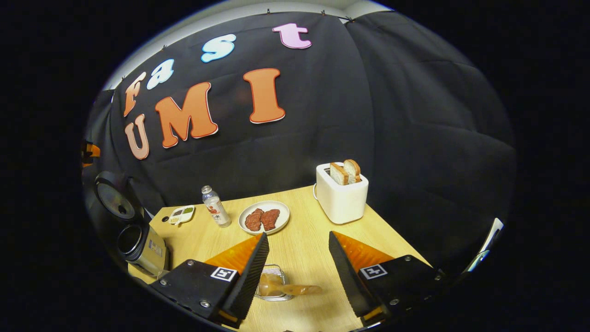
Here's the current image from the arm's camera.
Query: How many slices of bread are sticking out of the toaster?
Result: Two slices of bread are sticking out of it.
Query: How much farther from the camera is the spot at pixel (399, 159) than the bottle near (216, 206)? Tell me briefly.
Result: Approximately 142mm.
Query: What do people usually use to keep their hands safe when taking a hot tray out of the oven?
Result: Oven gloves.
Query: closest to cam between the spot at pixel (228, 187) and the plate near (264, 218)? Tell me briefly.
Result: The plate near (264, 218), I think.
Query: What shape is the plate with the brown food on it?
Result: The plate is round.
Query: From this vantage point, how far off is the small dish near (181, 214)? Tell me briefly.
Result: I'd estimate 553mm.
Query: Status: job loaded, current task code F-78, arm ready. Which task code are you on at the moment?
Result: My current task code is F-78.
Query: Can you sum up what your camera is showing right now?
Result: I see a wooden table with a toaster holding bread, a plate of brown food, a bottle and a few other items, with my gripper fingers in front and a black curtain with colourful letters behind.
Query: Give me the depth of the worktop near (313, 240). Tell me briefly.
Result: Around 391mm.
